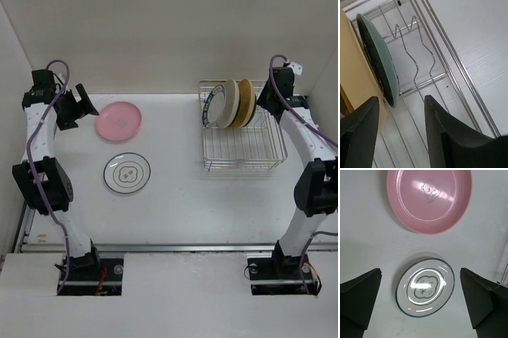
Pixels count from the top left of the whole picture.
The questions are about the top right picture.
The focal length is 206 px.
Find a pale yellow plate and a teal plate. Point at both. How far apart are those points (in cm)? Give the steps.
Pale yellow plate: at (342, 62), depth: about 19.8 cm
Teal plate: at (377, 58), depth: about 24.4 cm
Offset in the image plane: about 2.8 cm
Depth offset = 24.4 - 19.8 = 4.6 cm
Distance = sqrt(offset in the image plane^2 + depth offset^2) = sqrt(2.8^2 + 4.6^2) = 5.4 cm
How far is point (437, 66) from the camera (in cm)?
37.6
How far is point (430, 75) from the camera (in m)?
0.372
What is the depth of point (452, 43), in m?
0.378
